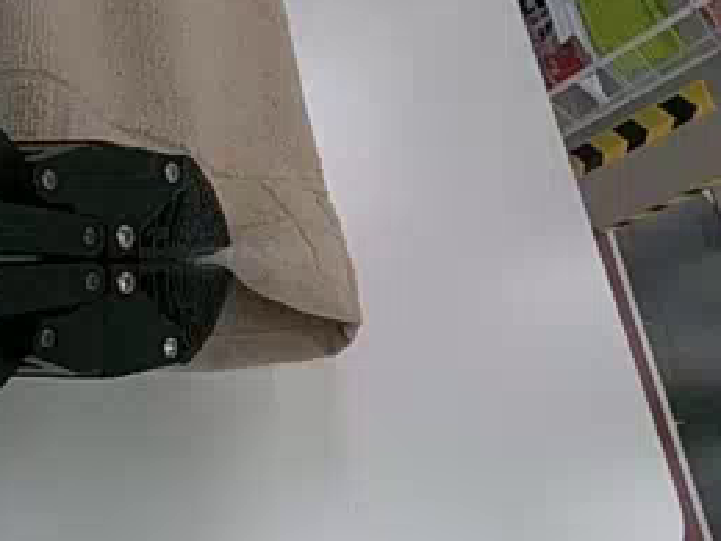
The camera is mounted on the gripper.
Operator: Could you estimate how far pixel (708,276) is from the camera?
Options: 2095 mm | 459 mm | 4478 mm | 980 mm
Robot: 4478 mm
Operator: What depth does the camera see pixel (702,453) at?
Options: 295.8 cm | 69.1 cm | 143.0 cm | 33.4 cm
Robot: 295.8 cm
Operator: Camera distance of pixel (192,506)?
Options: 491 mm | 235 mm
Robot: 235 mm
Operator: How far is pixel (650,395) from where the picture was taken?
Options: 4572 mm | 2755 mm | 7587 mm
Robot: 2755 mm
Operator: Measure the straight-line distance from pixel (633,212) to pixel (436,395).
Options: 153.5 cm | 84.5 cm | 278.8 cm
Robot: 278.8 cm
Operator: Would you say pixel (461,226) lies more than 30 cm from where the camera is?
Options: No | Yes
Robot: Yes
